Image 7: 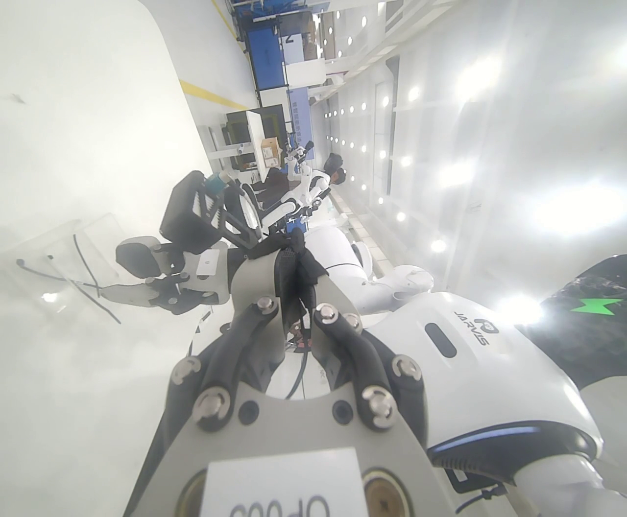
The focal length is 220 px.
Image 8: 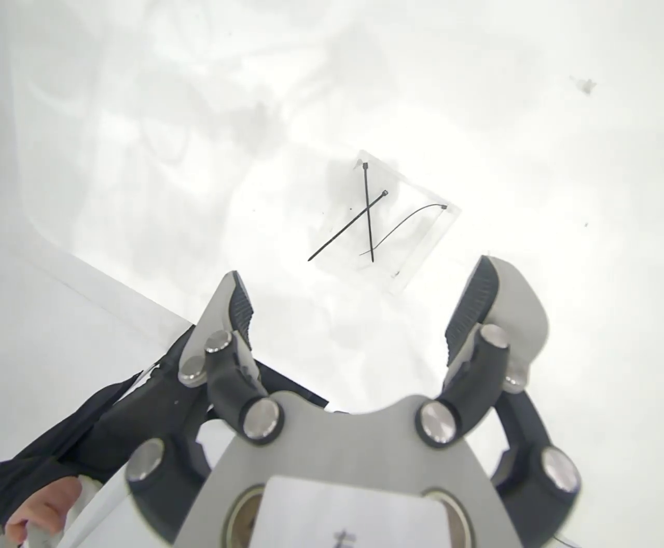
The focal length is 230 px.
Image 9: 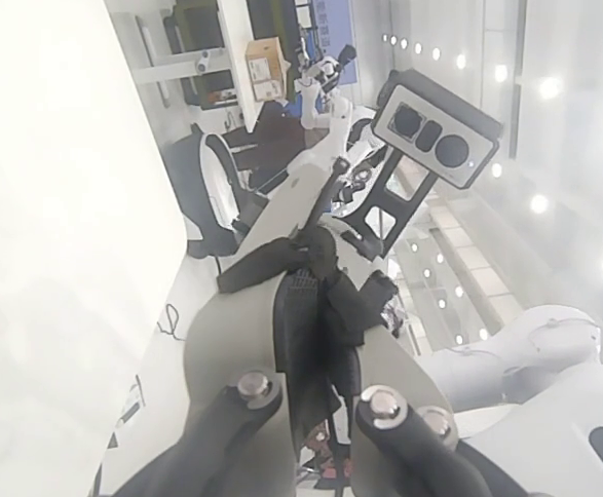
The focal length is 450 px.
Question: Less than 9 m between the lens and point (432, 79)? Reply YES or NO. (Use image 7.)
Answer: YES.

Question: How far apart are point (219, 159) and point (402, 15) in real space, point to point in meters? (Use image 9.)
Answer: I get 5.19 m.

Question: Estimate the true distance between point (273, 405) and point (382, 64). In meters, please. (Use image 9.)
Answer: About 7.25 m apart.

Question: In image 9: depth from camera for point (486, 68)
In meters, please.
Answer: About 5.99 m from the camera.

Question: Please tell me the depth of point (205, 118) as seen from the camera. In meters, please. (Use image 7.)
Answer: About 2.41 m from the camera.

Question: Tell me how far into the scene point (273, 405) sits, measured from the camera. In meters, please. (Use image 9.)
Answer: Estimated at 0.09 m.

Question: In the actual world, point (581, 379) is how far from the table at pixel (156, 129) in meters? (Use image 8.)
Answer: Looks like 0.51 m.

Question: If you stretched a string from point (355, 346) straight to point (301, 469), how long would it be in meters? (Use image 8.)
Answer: Close to 0.23 m.

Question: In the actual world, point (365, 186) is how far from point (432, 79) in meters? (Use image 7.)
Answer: Looks like 2.72 m.

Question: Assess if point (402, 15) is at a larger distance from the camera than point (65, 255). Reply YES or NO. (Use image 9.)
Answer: YES.

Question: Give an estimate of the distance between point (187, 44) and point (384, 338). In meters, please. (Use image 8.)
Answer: Roughly 0.35 m.

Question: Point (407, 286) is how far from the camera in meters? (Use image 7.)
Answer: Roughly 0.56 m.

